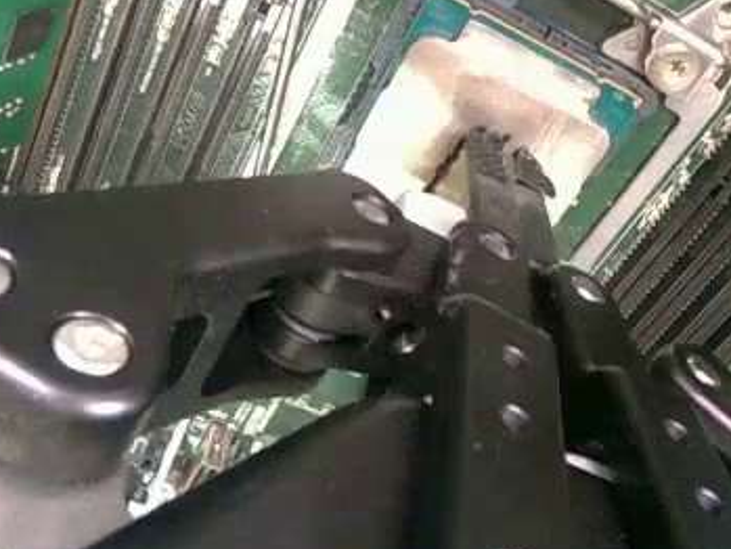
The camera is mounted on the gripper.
Q1. Compute the depth difference, the spot at (641, 225) minus the spot at (449, 336). (in metres) Digits only.
A1. 0.079

Q2. Compute the depth difference, the spot at (59, 36) minus the spot at (47, 279). (in metres) Digits only.
A2. 0.077

Q3. Compute the depth difference, the spot at (371, 156) minus the spot at (103, 292). (in metres) Digits only.
A3. 0.083

Q4. Please report the distance between the lens and the spot at (28, 223). (in metres) Digits only.
A4. 0.080

